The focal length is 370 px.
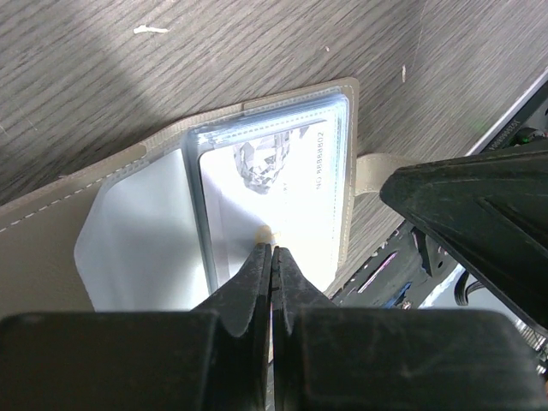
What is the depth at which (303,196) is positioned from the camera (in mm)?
164

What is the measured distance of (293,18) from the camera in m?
0.131

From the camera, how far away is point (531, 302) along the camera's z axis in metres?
0.133

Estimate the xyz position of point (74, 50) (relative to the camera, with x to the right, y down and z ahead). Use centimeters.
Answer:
(-5.2, -4.1, 9.7)

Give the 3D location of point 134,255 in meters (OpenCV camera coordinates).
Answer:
(-0.049, 0.018, 0.130)

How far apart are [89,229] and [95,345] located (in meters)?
0.095

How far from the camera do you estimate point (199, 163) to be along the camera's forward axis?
0.128 metres

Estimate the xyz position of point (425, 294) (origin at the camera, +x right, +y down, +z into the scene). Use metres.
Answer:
(0.124, 0.073, 0.302)

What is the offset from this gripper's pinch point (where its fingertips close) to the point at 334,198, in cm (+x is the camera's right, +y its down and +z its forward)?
(3.1, -2.2, 2.8)

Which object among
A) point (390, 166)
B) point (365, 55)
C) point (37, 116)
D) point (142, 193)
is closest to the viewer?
point (37, 116)

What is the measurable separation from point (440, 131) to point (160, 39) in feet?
0.576

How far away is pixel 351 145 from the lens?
6.77 inches

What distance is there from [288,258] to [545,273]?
92 millimetres

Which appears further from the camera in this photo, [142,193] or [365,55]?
[365,55]

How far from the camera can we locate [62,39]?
3.71 inches

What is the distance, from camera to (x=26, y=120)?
0.097 meters

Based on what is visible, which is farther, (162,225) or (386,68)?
(386,68)

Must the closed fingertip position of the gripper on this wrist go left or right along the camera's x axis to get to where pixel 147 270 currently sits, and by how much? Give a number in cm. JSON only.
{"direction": "left", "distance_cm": 4.5}

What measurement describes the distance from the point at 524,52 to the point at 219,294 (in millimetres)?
267

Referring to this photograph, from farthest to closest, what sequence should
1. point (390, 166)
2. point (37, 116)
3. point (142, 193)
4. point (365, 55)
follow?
point (390, 166) → point (365, 55) → point (142, 193) → point (37, 116)

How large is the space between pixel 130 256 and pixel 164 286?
2.1 centimetres

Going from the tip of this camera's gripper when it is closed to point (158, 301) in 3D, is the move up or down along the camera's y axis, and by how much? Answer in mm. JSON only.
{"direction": "down", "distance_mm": 19}

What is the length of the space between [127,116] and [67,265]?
0.167 feet

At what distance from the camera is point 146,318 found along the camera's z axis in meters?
0.034

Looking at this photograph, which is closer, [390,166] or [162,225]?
[162,225]

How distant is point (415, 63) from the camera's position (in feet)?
0.597

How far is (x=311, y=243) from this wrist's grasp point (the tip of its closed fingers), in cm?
3.8
